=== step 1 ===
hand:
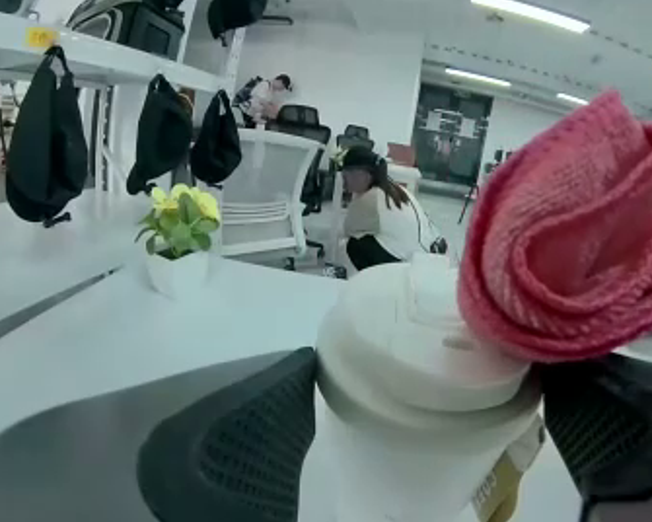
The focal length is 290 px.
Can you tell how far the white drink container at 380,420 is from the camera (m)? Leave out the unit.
0.07

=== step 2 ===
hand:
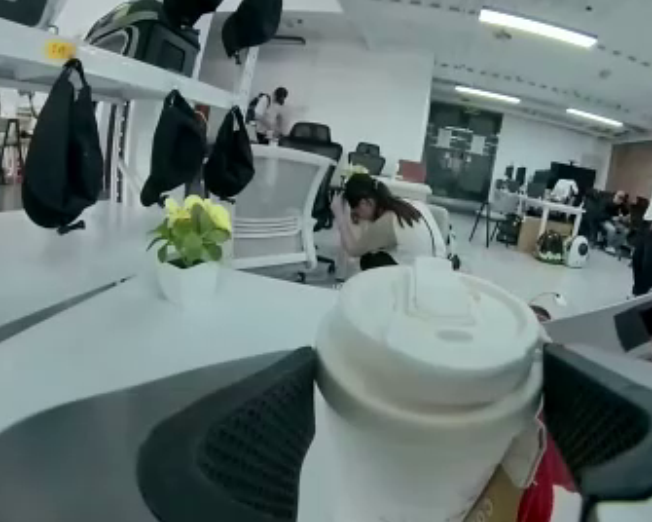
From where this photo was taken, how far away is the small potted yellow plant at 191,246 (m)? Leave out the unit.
0.41

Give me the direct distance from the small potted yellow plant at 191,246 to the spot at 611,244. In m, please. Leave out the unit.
5.24

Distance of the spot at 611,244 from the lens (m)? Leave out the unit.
3.12

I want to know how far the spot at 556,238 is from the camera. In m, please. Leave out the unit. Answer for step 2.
2.99

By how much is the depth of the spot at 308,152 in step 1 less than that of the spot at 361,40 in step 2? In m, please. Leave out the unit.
2.70

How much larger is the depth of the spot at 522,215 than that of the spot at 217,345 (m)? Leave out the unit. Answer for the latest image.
3.22

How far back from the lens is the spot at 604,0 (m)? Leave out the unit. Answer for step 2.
1.24

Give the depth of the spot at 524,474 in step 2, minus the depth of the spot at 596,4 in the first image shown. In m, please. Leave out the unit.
-1.33

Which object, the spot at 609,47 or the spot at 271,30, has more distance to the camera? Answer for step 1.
spot at 271,30

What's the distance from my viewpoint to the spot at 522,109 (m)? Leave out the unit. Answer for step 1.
3.76

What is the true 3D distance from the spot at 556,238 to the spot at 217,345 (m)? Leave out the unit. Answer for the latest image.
4.00

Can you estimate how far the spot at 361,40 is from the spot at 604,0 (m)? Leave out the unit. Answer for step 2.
3.56

